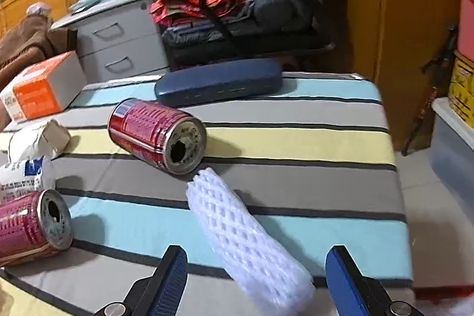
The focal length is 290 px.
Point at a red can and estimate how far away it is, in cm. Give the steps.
Position in the image: (158, 133)
Opposite edges: (146, 162), (168, 106)
Apparent size = sqrt((168 - 146)^2 + (162 - 106)^2) = 60 px
Physical size ≈ 4.7 cm
Distance = focal length * physical size / apparent size = 290 * 4.7 / 60 = 22.7 cm
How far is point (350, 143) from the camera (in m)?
0.243
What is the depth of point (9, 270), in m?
0.177
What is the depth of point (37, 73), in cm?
33.0
